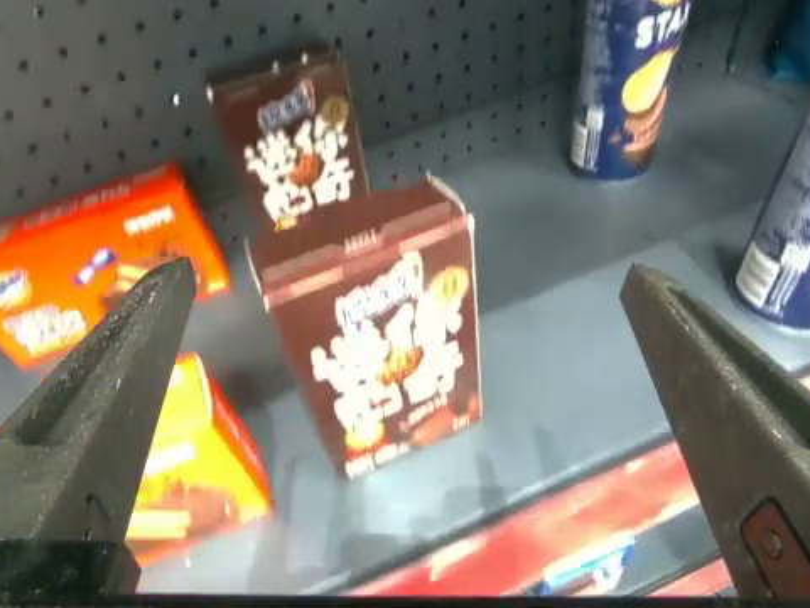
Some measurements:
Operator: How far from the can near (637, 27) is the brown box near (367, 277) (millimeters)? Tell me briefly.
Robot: Going straight from the brown box near (367, 277) to the can near (637, 27) covers 293mm.
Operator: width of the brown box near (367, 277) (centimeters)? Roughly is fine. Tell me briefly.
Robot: Measured across, the brown box near (367, 277) comes to 9cm.
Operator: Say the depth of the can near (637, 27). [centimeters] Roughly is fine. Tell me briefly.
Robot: The range from the camera to the can near (637, 27) is 36cm.
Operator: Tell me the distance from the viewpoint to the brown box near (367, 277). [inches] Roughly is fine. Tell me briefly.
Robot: Looking through the camera, the brown box near (367, 277) is about 8in away.
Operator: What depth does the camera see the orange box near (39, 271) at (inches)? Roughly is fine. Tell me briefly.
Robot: The orange box near (39, 271) appears at a camera distance of 15in.
